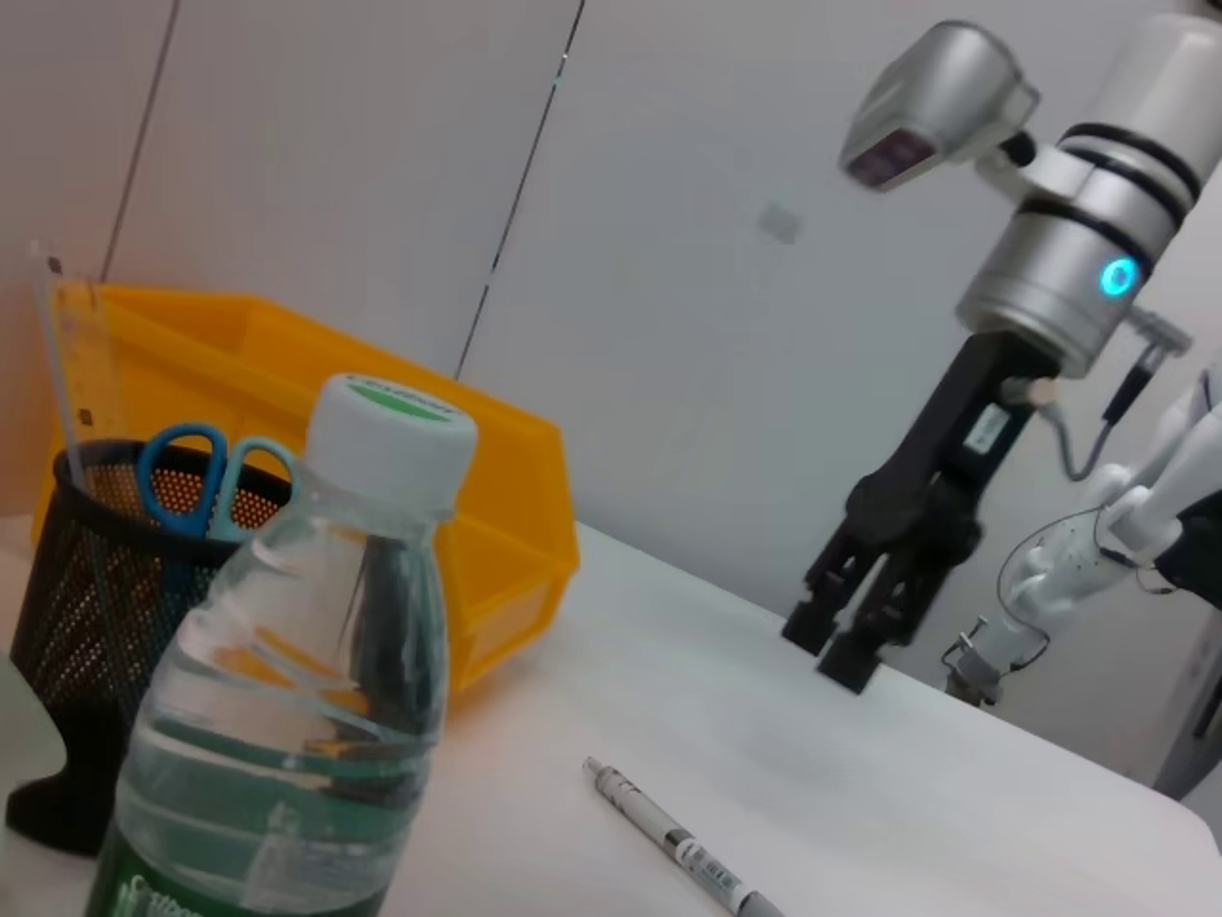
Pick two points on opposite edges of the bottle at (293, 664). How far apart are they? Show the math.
Real size ≈ 5.3 cm
Edge pixels: (178, 631), (444, 709)
Size in the image = √((444 - 178)² + (709 - 631)²) = 277 px
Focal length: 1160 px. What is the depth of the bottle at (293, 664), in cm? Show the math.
Depth = focal length × real size / size in the image = 1160 × 5.3 / 277 = 22.2 cm
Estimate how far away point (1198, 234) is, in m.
2.28
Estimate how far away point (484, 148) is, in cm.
82.6
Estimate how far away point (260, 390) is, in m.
0.46
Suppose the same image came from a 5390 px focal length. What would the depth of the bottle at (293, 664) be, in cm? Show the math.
Depth = focal length × real size / size in the image = 5390 × 5.3 / 277 = 103.1 cm
